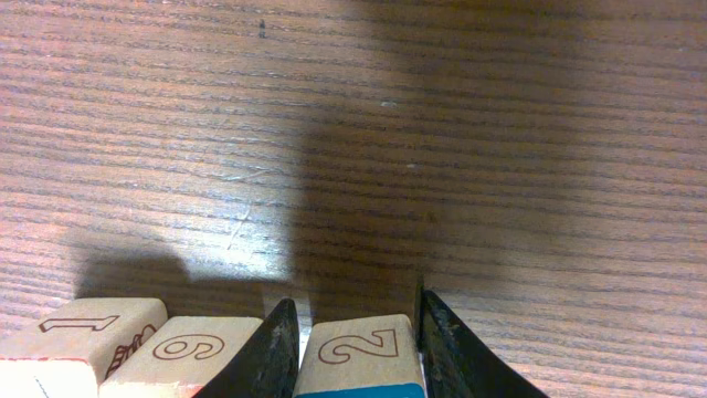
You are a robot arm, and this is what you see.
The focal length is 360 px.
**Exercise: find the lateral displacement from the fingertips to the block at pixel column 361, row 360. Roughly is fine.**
My estimate is 3 millimetres right.

